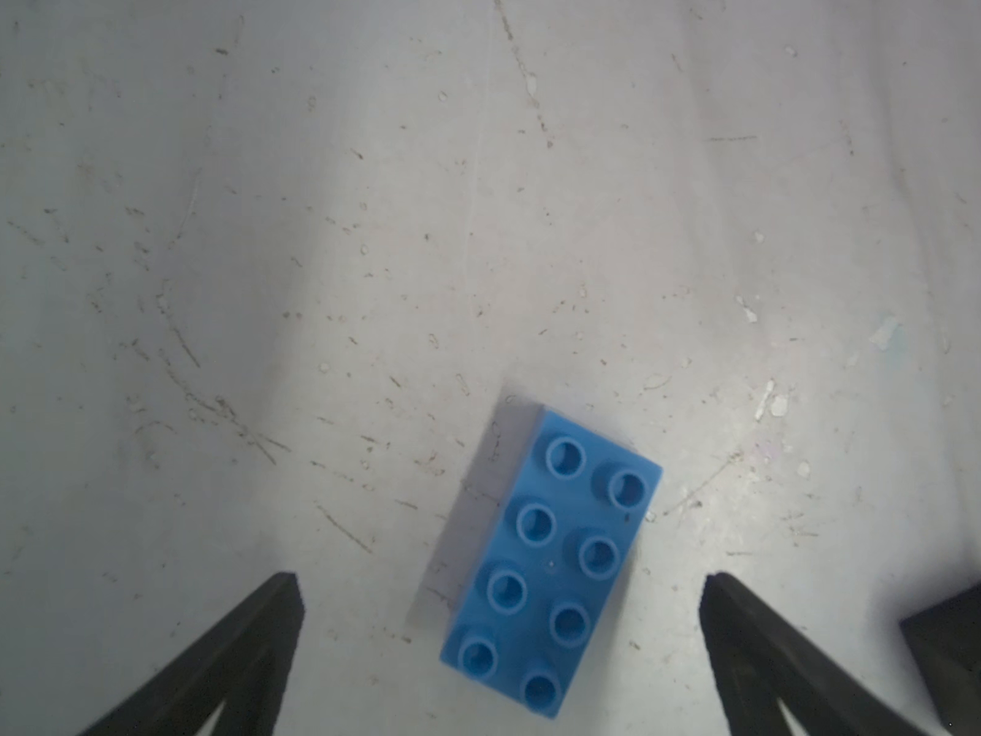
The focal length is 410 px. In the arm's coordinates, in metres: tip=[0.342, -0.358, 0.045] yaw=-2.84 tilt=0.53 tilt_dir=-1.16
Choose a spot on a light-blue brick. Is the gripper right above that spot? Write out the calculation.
Light-blue brick: pixel (549, 560)
Spot straight below the gripper: (509, 588)
Gap right in the picture ≈ 0.010 m
Gap up in the picture ≈ 0.005 m
Picture right, in the arm's axes = (cos(yaw), sin(yaw)) = (cos(-2.84), sin(-2.84)) = (-0.955, -0.297)
Picture up, in the arm's axes = (-sin(yaw), cos(yaw)) = (0.297, -0.955)
Move = gap right × picture right + gap up × picture up = 0.010 × (-0.955, -0.297) + 0.005 × (0.297, -0.955) = (-0.008, -0.008) m
Target = tip + move = (0.342, -0.358) + (-0.008, -0.008) = (0.334, -0.366) m
Distance to move = √((-0.008)² + (-0.008)²) = 0.011 m
Lined up (within 0.02 m)? 0.011 < 0.02, so yes
